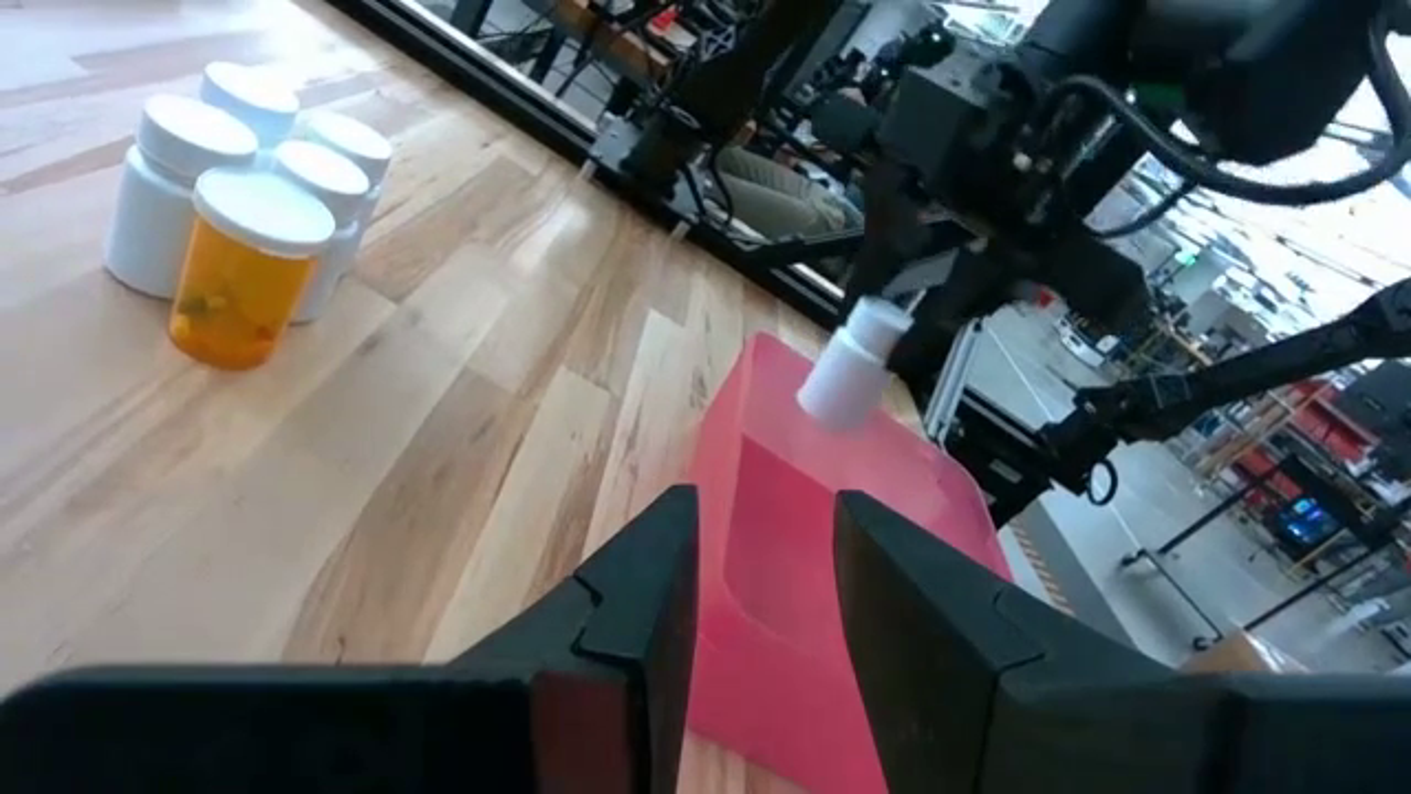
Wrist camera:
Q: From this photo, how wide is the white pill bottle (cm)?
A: 4 centimeters
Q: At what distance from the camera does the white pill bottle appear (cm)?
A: About 40 centimeters from the camera.
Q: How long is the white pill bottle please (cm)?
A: I make the white pill bottle about 8 centimeters.
